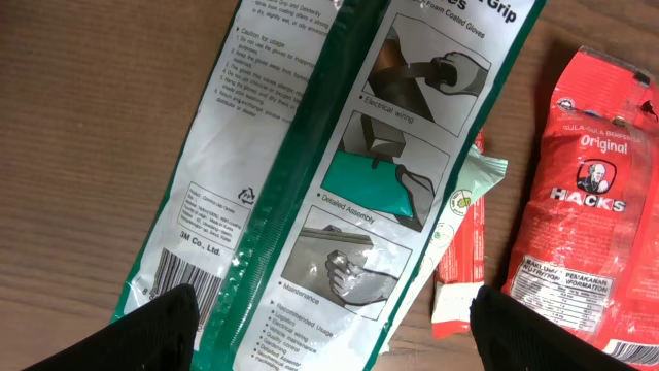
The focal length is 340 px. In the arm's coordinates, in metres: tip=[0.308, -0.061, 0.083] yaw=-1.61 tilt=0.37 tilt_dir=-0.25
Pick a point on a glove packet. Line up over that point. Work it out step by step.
Glove packet: pixel (340, 155)
Going straight down, the gripper lands at: (319, 250)
Gap right in the image ≈ 0.008 m
Gap up in the image ≈ 0.042 m
Image right, in the arm's axes = (cos(yaw), sin(yaw)) = (cos(-1.61), sin(-1.61)) = (-0.039, -0.999)
Image up, in the arm's axes = (-sin(yaw), cos(yaw)) = (0.999, -0.039)
Move = gap right × image right + gap up × image up = 0.008 × (-0.039, -0.999) + 0.042 × (0.999, -0.039) = (0.042, -0.010) m
Target = tip + move = (0.308, -0.061) + (0.042, -0.010) = (0.350, -0.071) m
Distance to move = √(0.042² + (-0.010)²) = 0.043 m
Already lined up (within 0.02 m)? 0.043 ≥ 0.02, so no
